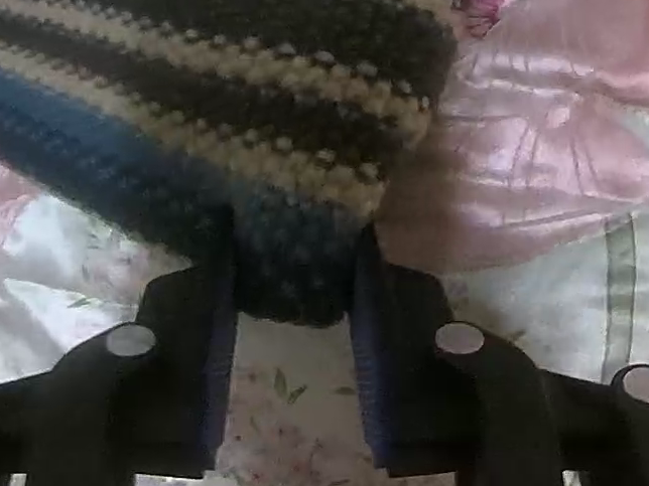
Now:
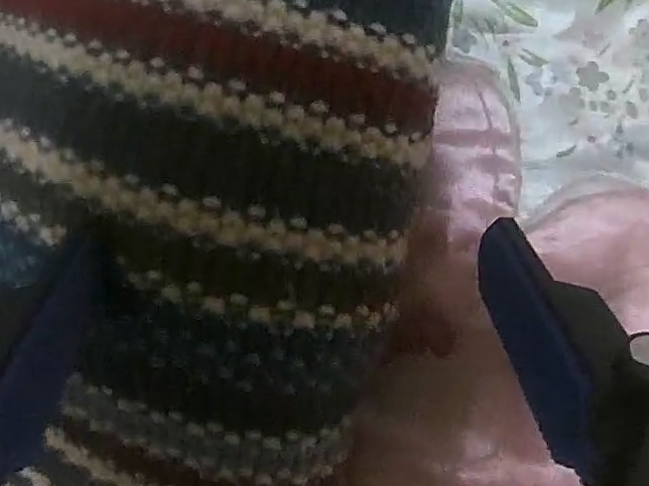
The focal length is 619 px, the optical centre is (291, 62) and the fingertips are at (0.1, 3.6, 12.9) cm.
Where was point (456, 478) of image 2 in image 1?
[598, 78]
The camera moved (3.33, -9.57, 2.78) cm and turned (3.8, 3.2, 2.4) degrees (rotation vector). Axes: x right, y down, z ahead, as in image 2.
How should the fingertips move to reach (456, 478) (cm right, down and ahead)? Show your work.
Same point in image 1: (598, 78)
Lens distortion: too large to triangulate
Depth by eye ~ 13.1 cm
Right of the camera ~ 4.3 cm
Down from the camera ~ 10.9 cm
Offset = (right, down, depth) - fingertips = (4.3, 10.9, 13.1) - (0.1, 3.6, 12.9) = (4.2, 7.3, 0.2) cm
If I closed now, would that point be between the fingertips? no
